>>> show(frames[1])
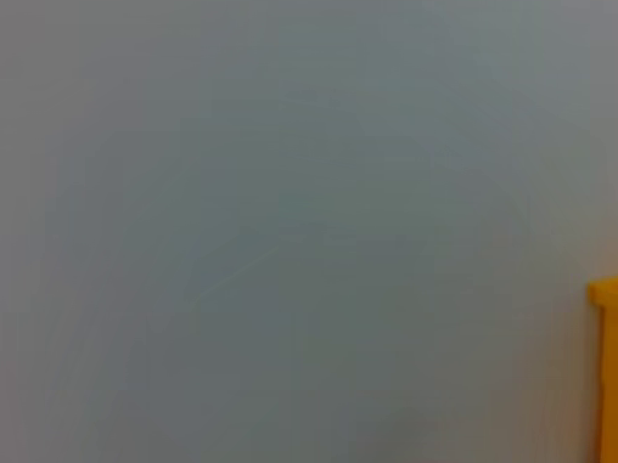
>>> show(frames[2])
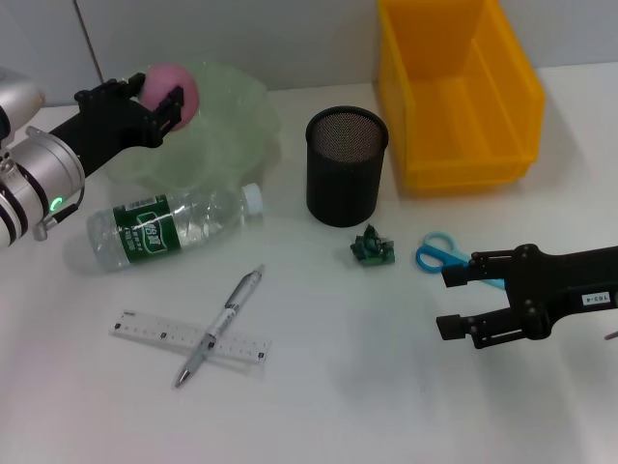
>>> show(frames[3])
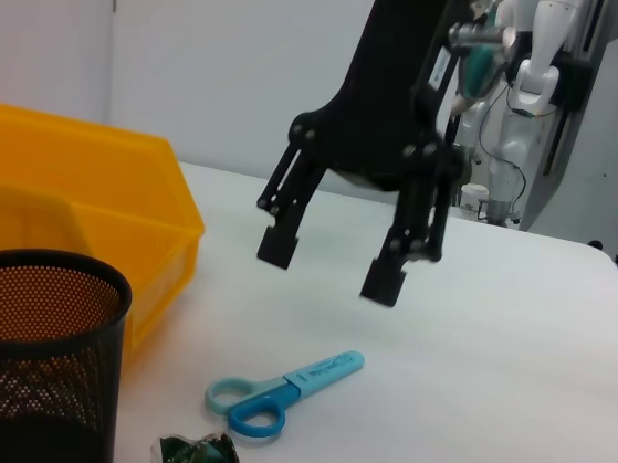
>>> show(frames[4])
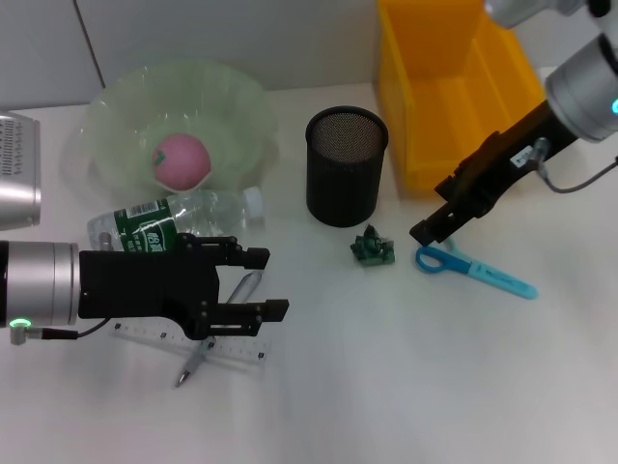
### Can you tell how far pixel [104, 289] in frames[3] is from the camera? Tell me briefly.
Approximately 31.7cm.

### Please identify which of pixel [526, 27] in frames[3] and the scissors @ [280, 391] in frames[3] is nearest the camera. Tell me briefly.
The scissors @ [280, 391] in frames[3] is in front.

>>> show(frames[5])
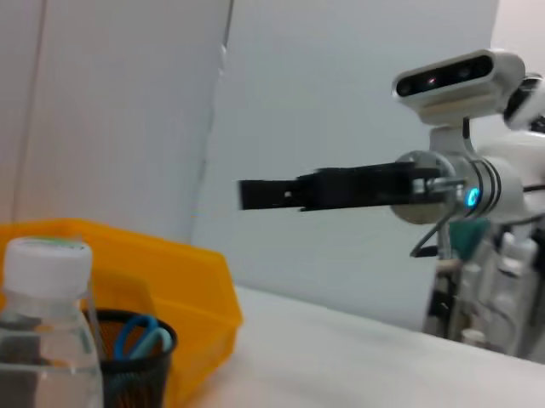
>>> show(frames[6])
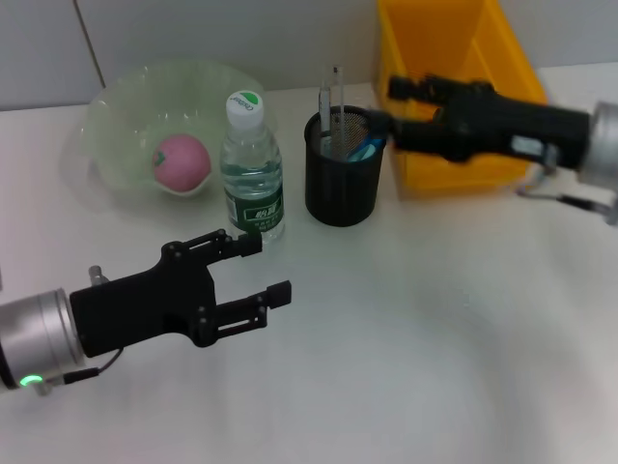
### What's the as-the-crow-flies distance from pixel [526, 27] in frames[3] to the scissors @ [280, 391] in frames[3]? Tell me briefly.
roughly 169.4cm

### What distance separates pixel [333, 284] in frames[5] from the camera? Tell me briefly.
Somewhere near 82.7cm.

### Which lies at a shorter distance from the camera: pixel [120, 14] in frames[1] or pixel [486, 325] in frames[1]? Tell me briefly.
Closer: pixel [120, 14] in frames[1]

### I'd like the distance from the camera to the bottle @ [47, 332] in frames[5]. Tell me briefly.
Somewhere near 20.4cm.

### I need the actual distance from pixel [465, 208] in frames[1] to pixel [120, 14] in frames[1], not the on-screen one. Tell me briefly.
Around 19.2cm.

